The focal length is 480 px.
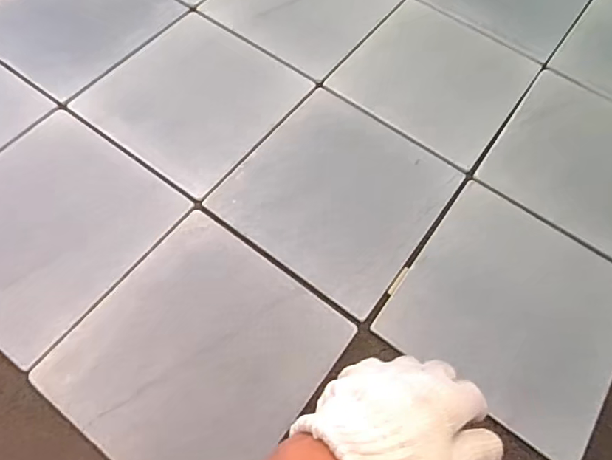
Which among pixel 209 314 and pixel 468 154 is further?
pixel 468 154

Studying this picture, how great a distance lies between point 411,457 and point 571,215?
747mm

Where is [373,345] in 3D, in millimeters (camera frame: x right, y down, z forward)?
(93, 156, 660)

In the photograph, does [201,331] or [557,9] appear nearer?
[201,331]

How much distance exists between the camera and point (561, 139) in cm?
85.3

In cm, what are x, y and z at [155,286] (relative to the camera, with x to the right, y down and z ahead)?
(-20.7, 7.7, 69.1)

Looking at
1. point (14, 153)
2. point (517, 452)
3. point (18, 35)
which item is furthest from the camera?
point (18, 35)

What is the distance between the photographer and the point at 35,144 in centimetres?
79.0

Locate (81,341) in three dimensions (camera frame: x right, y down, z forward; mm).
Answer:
(-290, 143, 659)

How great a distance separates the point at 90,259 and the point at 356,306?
1.251 feet

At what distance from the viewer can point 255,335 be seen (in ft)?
2.184

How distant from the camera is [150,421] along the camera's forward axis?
2.026 feet

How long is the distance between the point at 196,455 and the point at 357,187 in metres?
0.433

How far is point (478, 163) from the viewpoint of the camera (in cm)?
79.1

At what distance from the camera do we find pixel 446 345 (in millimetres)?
680

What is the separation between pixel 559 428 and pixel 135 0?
1.016 meters

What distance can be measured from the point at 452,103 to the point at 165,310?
586 millimetres

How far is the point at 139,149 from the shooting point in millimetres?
794

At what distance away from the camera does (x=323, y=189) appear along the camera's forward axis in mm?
770

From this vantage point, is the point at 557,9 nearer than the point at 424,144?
No

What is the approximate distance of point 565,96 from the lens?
83.7 cm

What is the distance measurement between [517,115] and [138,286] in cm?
68.3

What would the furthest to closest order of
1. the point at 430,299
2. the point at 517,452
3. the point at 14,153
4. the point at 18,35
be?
the point at 18,35, the point at 14,153, the point at 430,299, the point at 517,452
